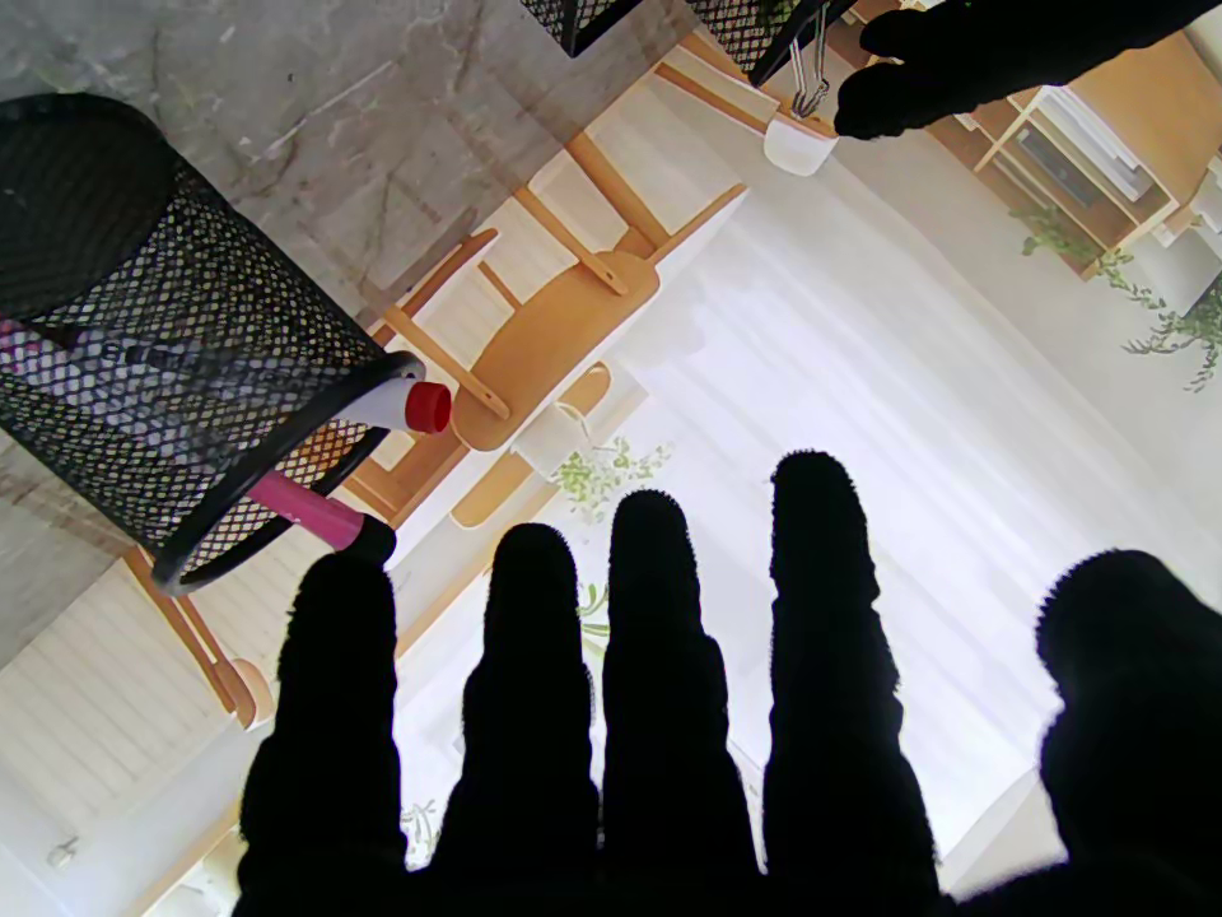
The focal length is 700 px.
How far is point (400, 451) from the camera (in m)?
0.477
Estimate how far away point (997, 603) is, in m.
0.475
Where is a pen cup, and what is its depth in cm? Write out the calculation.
Pixel: (121, 331)
Edges: (22, 446), (239, 214)
Apparent size = sqrt((239 - 22)^2 + (446 - 214)^2) = 318 px
True size: about 7.8 cm
Distance from the camera = focal length * true size / apparent size = 700 * 7.8 / 318 = 17.2 cm
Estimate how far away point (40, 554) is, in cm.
34.6
